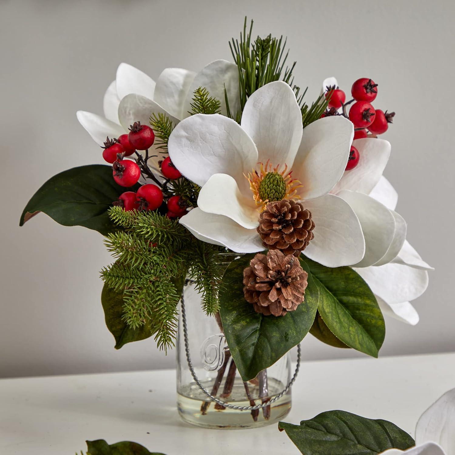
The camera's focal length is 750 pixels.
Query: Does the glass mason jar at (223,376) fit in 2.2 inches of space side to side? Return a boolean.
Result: false
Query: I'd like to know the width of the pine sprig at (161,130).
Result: 0.6 inches
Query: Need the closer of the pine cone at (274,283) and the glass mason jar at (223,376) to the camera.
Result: the pine cone
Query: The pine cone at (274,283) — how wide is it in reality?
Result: 1.9 inches
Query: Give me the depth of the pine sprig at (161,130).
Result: 23.8 inches
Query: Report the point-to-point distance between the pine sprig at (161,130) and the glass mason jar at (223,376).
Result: 9.0 inches
